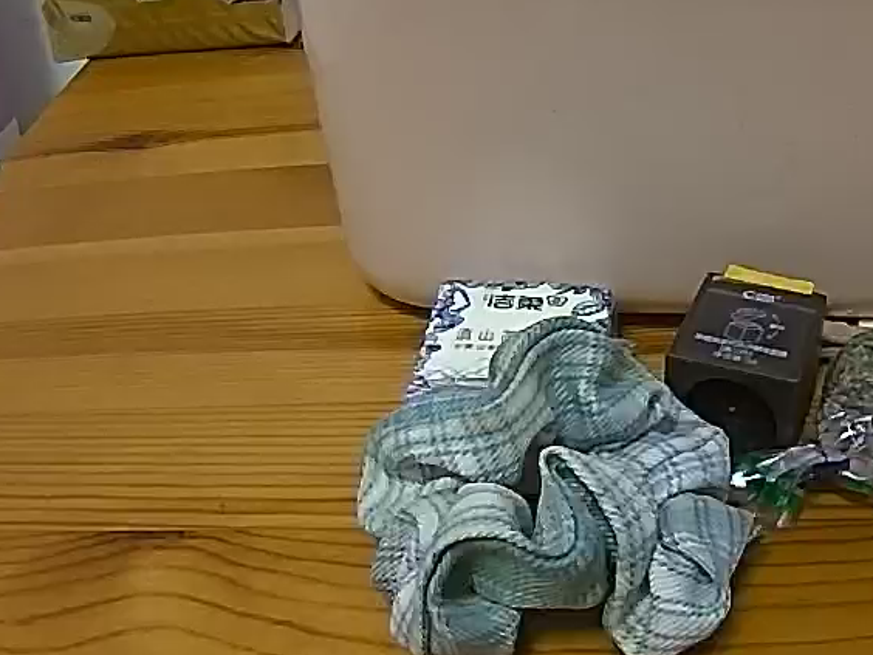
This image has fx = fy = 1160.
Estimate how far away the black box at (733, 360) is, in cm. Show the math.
Real size ~ 3.6 cm
Edge pixels: (671, 346), (817, 379)
Size in the image = sqrt((817 - 671)**2 + (379 - 346)**2) = 150 px
Depth = focal length * real size / size in the image = 1160 * 3.6 / 150 = 27.8 cm
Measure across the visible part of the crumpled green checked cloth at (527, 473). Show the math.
Real size ~ 8.3 cm
Edge pixels: (359, 475), (735, 472)
Size in the image = sqrt((735 - 359)**2 + (475 - 472)**2) = 376 px
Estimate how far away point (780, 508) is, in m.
0.272
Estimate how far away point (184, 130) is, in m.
0.461
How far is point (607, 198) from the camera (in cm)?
29.9
